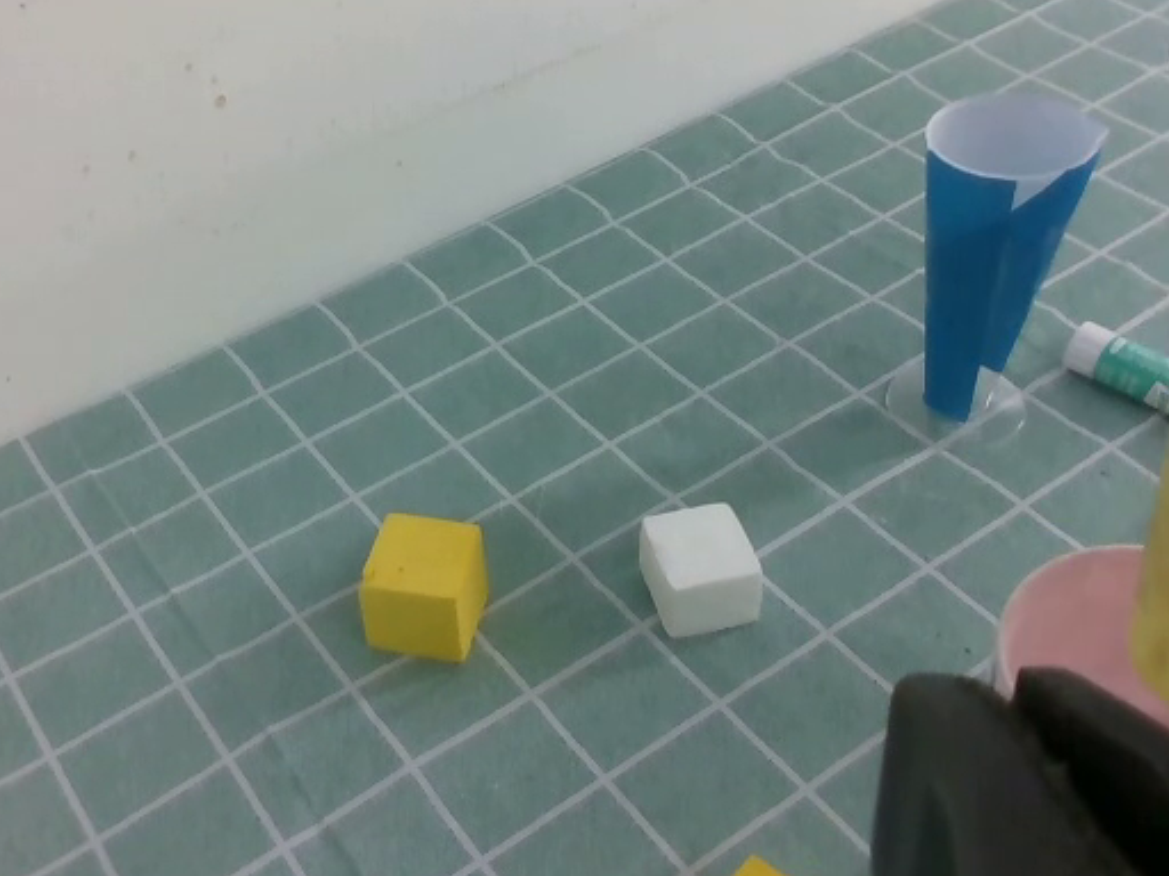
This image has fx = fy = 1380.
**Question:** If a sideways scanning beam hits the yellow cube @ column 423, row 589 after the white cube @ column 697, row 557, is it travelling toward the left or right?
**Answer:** left

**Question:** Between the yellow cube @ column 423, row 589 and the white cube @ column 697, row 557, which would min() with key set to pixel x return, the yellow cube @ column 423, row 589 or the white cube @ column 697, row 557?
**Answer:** the yellow cube

